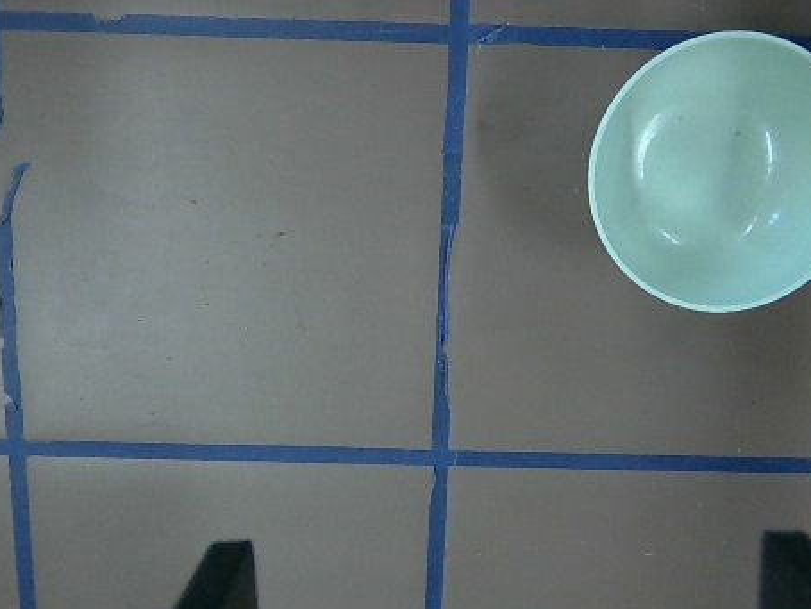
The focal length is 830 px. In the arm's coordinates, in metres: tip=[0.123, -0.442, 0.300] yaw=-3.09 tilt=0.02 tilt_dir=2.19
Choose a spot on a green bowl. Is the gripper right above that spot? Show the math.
Green bowl: at (729, 158)
Where the gripper would land: (457, 286)
Error right in the image: about 0.150 m
Error up in the image: about 0.068 m
Image right, in the arm's axes = (cos(yaw), sin(yaw)) = (cos(-3.09), sin(-3.09)) = (-0.999, -0.052)
Image up, in the arm's axes = (-sin(yaw), cos(yaw)) = (0.052, -0.999)
Move = error right * image right + error up * image up = 0.150 * (-0.999, -0.052) + 0.068 * (0.052, -0.999) = (-0.146, -0.076) m
Goal = tip + move = (0.123, -0.442) + (-0.146, -0.076) = (-0.023, -0.518) m
Length of the move = sqrt((-0.146)^2 + (-0.076)^2) = 0.165 m
Lined up (within 0.02 m)? 0.165 >= 0.02, so no
